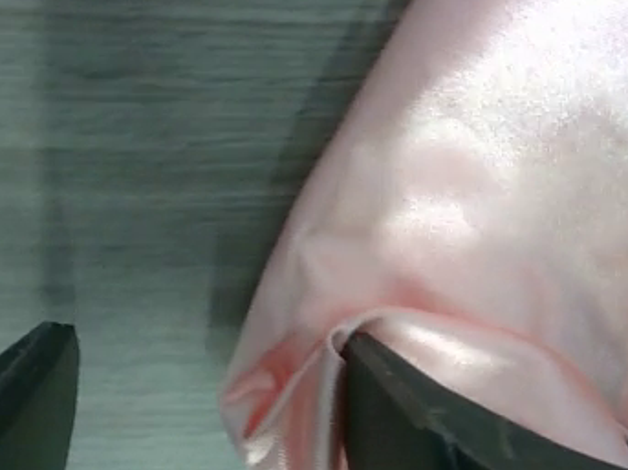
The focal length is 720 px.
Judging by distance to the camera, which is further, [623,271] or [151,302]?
[623,271]

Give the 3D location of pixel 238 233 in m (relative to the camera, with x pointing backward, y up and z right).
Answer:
(-0.154, 0.000, -0.016)

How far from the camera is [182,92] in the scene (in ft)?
0.455

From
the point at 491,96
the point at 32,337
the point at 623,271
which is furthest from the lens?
the point at 623,271

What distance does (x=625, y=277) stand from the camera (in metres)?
0.178

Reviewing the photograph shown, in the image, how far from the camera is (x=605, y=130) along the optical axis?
16.1cm

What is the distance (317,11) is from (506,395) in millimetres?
91

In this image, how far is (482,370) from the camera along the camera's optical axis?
15.9 centimetres

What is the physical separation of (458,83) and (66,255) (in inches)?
3.41

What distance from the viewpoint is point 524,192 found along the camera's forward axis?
0.161m

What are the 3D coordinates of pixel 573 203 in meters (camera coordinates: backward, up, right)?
(-0.166, 0.007, 0.057)

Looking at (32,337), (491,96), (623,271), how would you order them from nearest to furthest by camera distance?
(32,337), (491,96), (623,271)

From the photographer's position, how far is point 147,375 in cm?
16.4

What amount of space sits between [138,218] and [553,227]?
3.60 inches

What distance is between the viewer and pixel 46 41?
0.421 feet

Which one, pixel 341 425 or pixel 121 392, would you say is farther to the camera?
pixel 121 392

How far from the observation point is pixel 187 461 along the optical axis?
17.8 cm

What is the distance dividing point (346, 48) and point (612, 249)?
0.079m

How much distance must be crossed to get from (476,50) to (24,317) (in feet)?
0.354

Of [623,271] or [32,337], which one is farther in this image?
[623,271]

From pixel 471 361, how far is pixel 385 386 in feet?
0.173

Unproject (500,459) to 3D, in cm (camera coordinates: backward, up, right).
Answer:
(-8.2, -2.5, 2.1)

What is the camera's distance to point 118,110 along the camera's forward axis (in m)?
0.137
